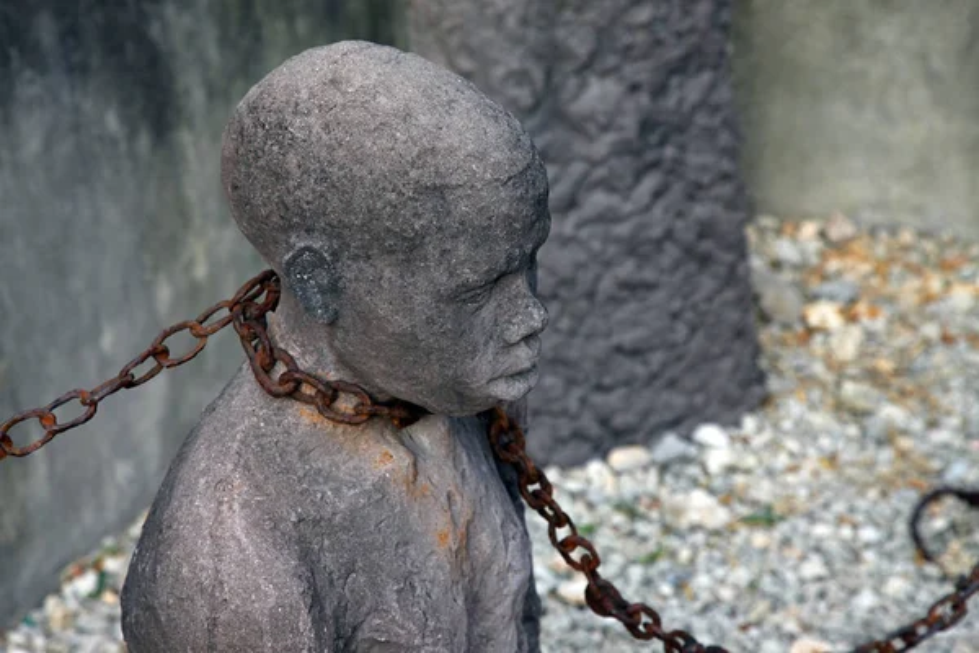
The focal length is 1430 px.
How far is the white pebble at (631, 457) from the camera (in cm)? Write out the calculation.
Endpoints: (605, 461), (651, 455)
True size ~ 14.0 cm
Size in pixels = sqrt((651 - 605)**2 + (461 - 455)**2) = 46 px
Distance = focal length * true size / size in pixels = 1430 * 14.0 / 46 = 435.2 cm
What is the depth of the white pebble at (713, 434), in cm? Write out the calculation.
Endpoints: (691, 436), (729, 436)
True size ~ 11.7 cm
Size in pixels = 729 - 691 = 38 px
Distance = focal length * true size / size in pixels = 1430 * 11.7 / 38 = 440.3 cm
